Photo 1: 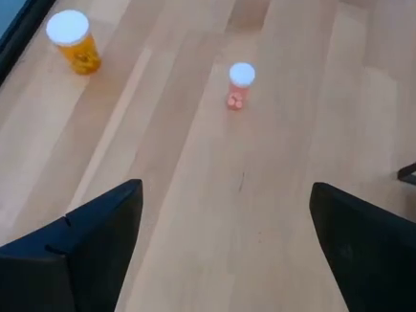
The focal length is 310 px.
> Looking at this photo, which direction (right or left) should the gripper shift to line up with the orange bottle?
Left
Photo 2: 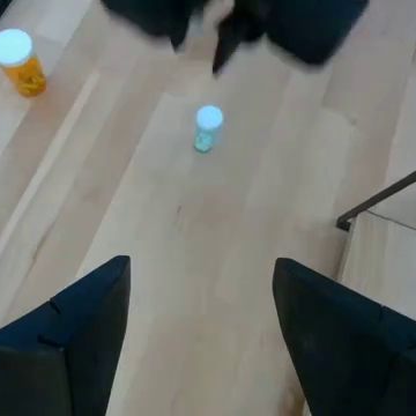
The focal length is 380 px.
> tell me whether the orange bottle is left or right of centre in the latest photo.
Left
